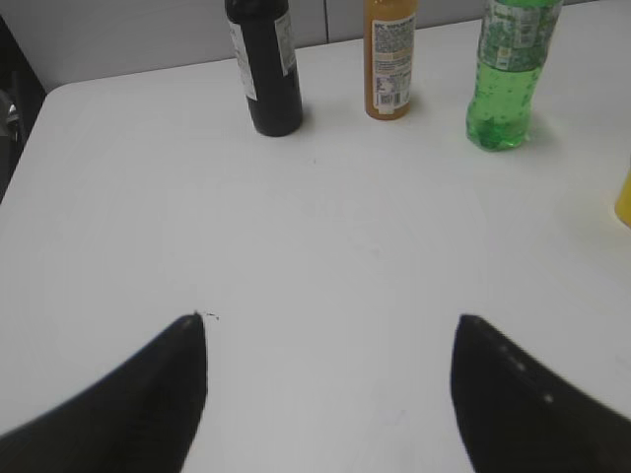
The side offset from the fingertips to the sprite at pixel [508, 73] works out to 15.4 centimeters right.
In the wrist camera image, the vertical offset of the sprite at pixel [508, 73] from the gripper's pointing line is 4.7 centimeters up.
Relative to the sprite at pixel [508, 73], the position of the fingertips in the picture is lower.
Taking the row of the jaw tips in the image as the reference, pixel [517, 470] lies below it.
